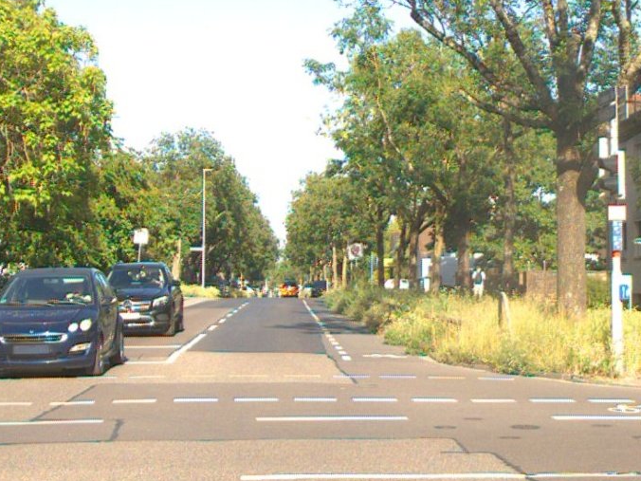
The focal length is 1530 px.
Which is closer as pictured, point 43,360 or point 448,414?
point 448,414

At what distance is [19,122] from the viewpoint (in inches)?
1715

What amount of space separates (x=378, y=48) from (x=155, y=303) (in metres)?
22.0

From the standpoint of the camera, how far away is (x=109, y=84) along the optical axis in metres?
45.3

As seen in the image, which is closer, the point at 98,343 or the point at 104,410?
the point at 104,410

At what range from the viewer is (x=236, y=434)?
13582mm

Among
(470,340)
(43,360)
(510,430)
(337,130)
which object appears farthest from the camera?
(337,130)

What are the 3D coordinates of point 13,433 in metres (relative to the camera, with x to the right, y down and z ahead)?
(-2.75, 1.64, 13.73)

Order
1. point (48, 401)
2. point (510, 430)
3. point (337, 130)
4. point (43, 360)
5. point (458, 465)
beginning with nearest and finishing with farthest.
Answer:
point (458, 465) < point (510, 430) < point (48, 401) < point (43, 360) < point (337, 130)

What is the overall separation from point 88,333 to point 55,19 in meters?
30.2

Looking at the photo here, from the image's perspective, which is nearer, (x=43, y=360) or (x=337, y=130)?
(x=43, y=360)

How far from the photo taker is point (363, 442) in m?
12.9

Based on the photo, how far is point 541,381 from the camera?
66.8 feet

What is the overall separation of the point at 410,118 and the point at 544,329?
24139mm

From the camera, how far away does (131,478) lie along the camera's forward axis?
11.0 metres

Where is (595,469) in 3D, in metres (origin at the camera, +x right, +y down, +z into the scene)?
(2.05, 1.62, 11.39)

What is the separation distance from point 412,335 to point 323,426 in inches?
521

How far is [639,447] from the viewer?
41.4 feet

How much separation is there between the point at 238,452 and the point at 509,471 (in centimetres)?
235

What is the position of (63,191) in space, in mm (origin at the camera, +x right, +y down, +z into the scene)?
(-7298, -1328, 43470)

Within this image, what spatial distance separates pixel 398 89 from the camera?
172 ft

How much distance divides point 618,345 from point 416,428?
7.95 m

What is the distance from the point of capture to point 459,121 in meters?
44.9
